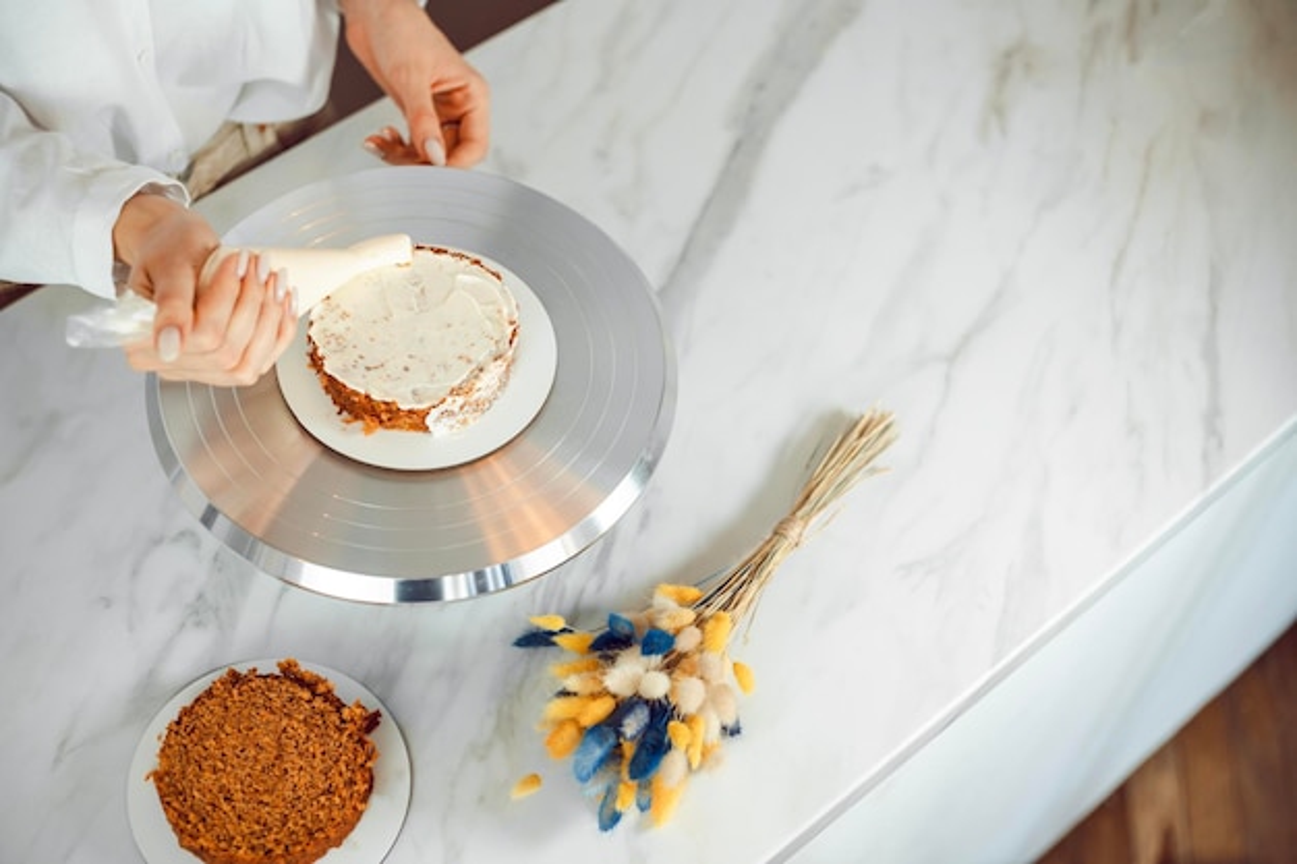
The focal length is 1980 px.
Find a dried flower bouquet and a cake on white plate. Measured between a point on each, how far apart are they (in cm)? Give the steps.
Dried flower bouquet: pixel (676, 659), depth ≈ 110.2 cm
Cake on white plate: pixel (417, 342), depth ≈ 113.7 cm
Gap across the image ≈ 23.1 cm
Depth gap = 113.7 - 110.2 = 3.5 cm
Total distance = sqrt(gap across the image^2 + depth gap^2) = sqrt(23.1^2 + 3.5^2) = 23.4 cm
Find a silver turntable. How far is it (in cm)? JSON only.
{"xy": [467, 500], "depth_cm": 111.0}
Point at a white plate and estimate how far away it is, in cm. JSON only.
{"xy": [442, 444], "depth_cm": 112.6}
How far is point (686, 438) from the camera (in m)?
1.241
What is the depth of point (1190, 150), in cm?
142.7
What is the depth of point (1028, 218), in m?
1.374
